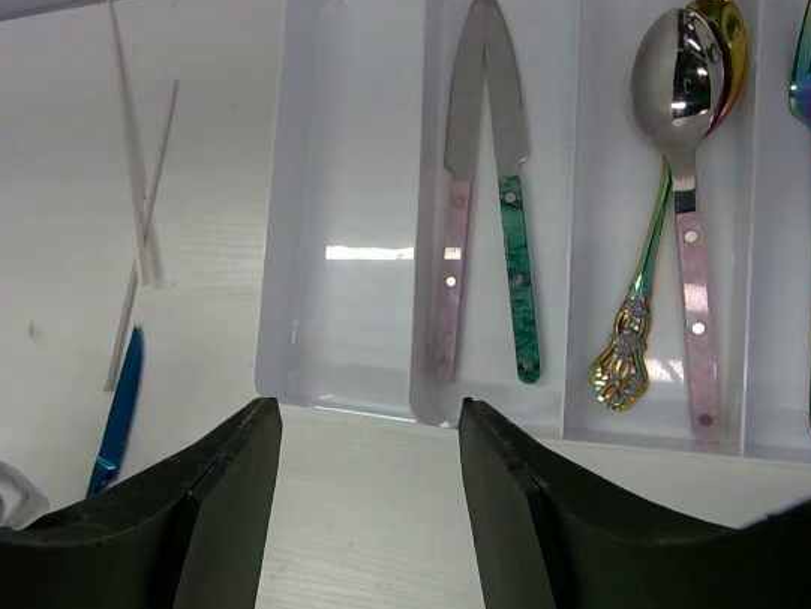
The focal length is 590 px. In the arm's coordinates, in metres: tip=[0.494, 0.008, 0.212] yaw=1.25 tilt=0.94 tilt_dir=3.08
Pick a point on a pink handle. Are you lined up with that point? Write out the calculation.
Pink handle: pixel (693, 260)
Where the gripper would land if lowered straight down: (491, 378)
Offset right in the picture ≈ 0.103 m
Offset up in the picture ≈ 0.061 m
Picture right, in the arm's axes = (cos(yaw), sin(yaw)) = (cos(1.25), sin(1.25)) = (0.315, 0.949)
Picture up, in the arm's axes = (-sin(yaw), cos(yaw)) = (-0.949, 0.315)
Move = offset right · picture right + offset up · picture up = 0.103 · (0.315, 0.949) + 0.061 · (-0.949, 0.315) = (-0.025, 0.117) m
New position = tip + move = (0.494, 0.008) + (-0.025, 0.117) = (0.469, 0.125) m
Distance to move = √((-0.025)² + 0.117²) = 0.120 m
Lined up (within 0.02 m)? 0.120 ≥ 0.02, so no
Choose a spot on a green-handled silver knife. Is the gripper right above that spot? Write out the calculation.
Green-handled silver knife: pixel (486, 54)
Where the gripper would land if lowered straight down: (491, 378)
Offset right in the picture ≈ 0.001 m
Offset up in the picture ≈ 0.188 m
Picture right, in the arm's axes = (cos(yaw), sin(yaw)) = (cos(1.25), sin(1.25)) = (0.315, 0.949)
Picture up, in the arm's axes = (-sin(yaw), cos(yaw)) = (-0.949, 0.315)
Move = offset right · picture right + offset up · picture up = 0.001 · (0.315, 0.949) + 0.188 · (-0.949, 0.315) = (-0.178, 0.060) m
New position = tip + move = (0.494, 0.008) + (-0.178, 0.060) = (0.316, 0.068) m
Distance to move = √((-0.178)² + 0.060²) = 0.188 m
Lined up (within 0.02 m)? 0.188 ≥ 0.02, so no
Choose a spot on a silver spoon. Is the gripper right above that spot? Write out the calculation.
Silver spoon: pixel (676, 72)
Where the gripper would land if lowered straight down: (491, 378)
Offset right in the picture ≈ 0.096 m
Offset up in the picture ≈ 0.149 m
Picture right, in the arm's axes = (cos(yaw), sin(yaw)) = (cos(1.25), sin(1.25)) = (0.315, 0.949)
Picture up, in the arm's axes = (-sin(yaw), cos(yaw)) = (-0.949, 0.315)
Move = offset right · picture right + offset up · picture up = 0.096 · (0.315, 0.949) + 0.149 · (-0.949, 0.315) = (-0.111, 0.138) m
New position = tip + move = (0.494, 0.008) + (-0.111, 0.138) = (0.383, 0.146) m
Distance to move = √((-0.111)² + 0.138²) = 0.177 m
Lined up (within 0.02 m)? 0.177 ≥ 0.02, so no
